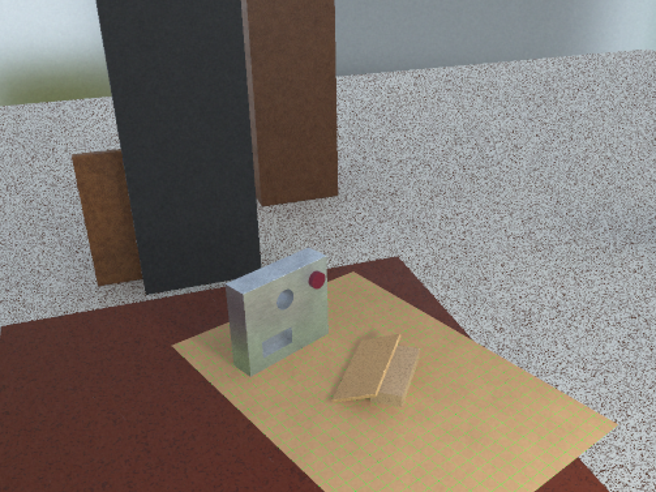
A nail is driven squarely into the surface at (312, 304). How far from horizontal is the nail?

0 degrees

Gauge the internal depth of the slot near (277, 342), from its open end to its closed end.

2.0 cm

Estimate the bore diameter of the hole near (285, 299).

3.6 cm

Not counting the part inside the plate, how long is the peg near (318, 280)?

0.9 cm

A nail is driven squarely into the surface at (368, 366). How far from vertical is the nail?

21 degrees

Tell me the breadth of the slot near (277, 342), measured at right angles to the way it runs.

3.1 cm

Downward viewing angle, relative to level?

27 degrees

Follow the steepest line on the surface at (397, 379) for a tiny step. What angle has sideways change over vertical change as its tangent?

90 degrees

